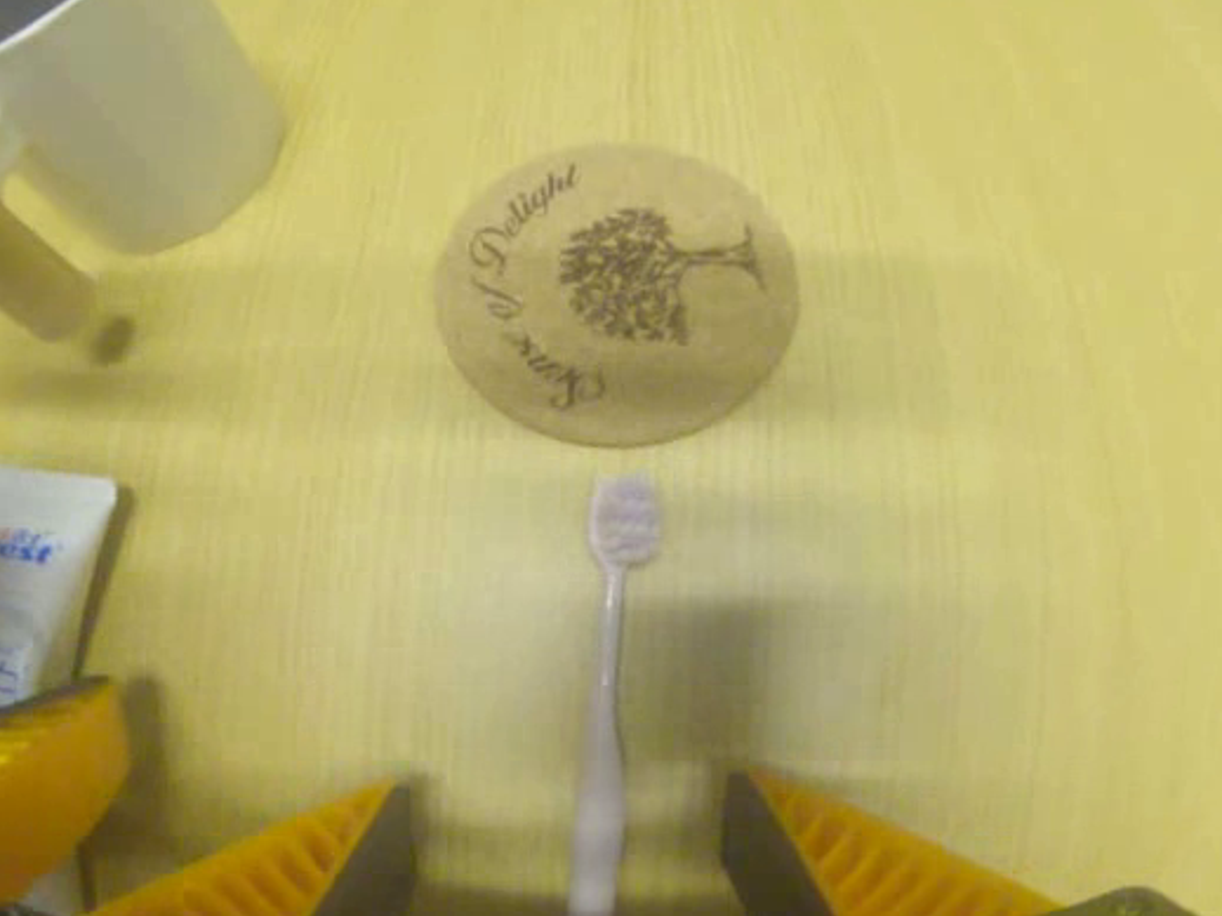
width (the coaster): 0.087 m
